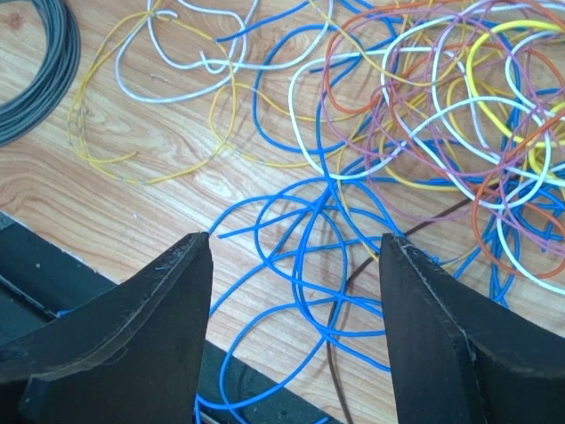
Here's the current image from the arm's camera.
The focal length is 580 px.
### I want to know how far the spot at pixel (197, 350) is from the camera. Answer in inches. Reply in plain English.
Looking through the camera, the spot at pixel (197, 350) is about 5.3 in away.

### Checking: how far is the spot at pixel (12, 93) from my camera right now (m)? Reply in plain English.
The spot at pixel (12, 93) sits 0.379 m from the camera.

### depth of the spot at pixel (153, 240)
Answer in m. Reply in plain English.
The spot at pixel (153, 240) sits 0.324 m from the camera.

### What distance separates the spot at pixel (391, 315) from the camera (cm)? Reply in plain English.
The spot at pixel (391, 315) has a depth from the camera of 12.9 cm.

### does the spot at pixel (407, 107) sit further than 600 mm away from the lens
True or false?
false

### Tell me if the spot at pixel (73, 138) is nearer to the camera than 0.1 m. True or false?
false

